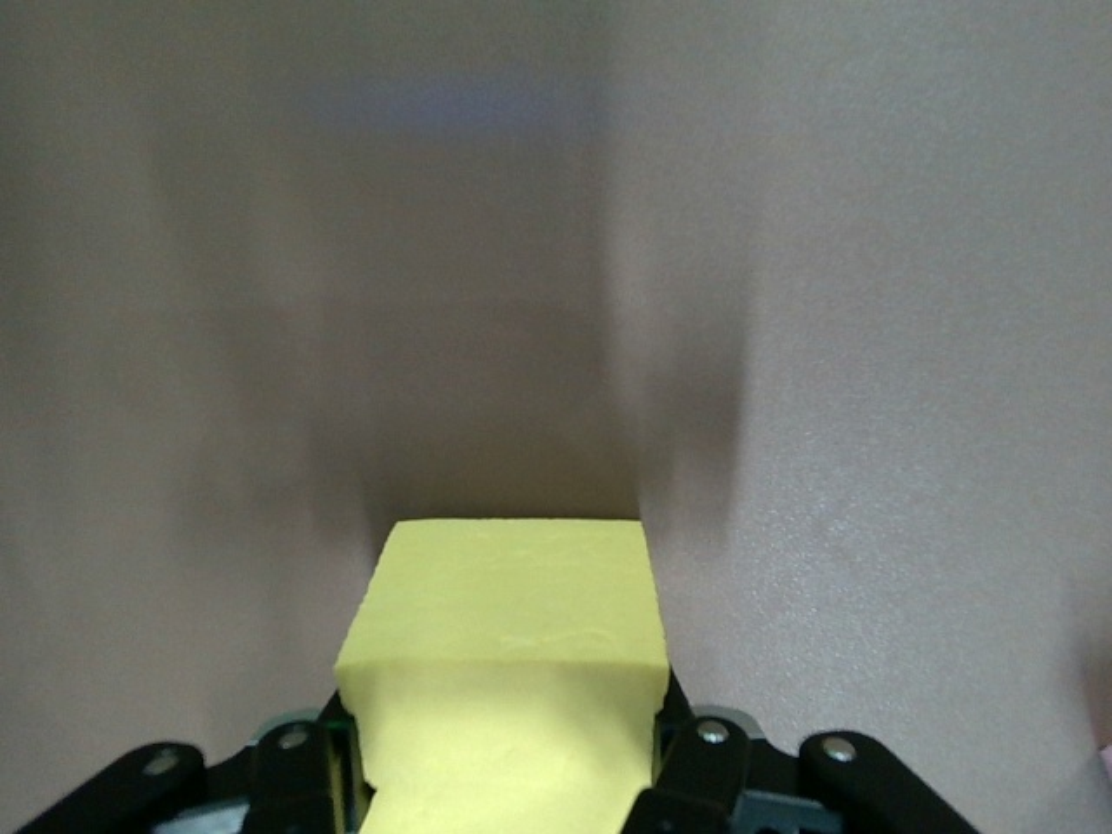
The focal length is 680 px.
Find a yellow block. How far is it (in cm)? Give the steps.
Position in the image: (504, 661)
Edge pixels: (337, 676), (666, 676)
Size in pixels = 666 − 337 = 329 px
True size ≈ 5.8 cm
Distance = focal length × true size ÷ size in pixels = 680 × 5.8 ÷ 329 = 12.0 cm
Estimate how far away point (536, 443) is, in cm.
17.2
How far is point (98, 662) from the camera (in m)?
0.21
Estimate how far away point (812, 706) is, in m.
0.18
